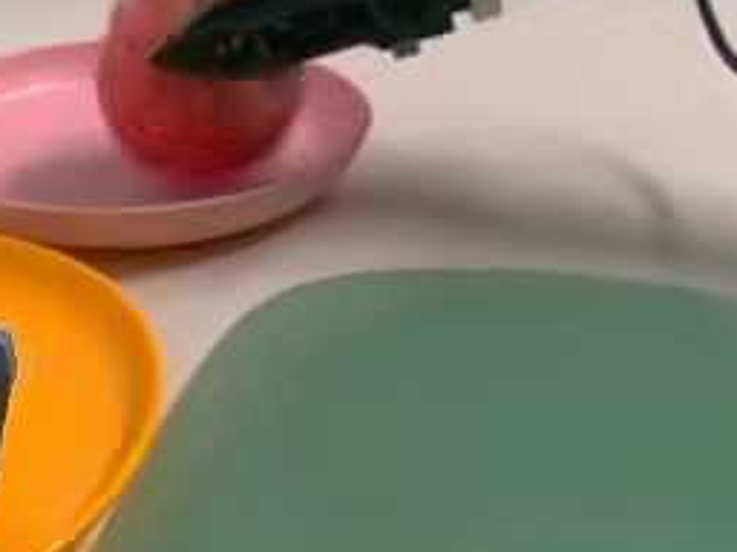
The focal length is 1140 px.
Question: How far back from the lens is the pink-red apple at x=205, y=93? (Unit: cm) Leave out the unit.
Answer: 39.1

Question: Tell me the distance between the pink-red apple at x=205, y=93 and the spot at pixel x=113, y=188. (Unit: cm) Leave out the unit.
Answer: 7.2

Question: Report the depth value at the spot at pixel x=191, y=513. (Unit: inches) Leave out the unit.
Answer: 11.0

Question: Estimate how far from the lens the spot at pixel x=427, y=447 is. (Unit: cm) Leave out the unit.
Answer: 30.6

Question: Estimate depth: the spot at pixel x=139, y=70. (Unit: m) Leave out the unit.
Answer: 0.395

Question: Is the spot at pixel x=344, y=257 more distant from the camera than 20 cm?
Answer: Yes

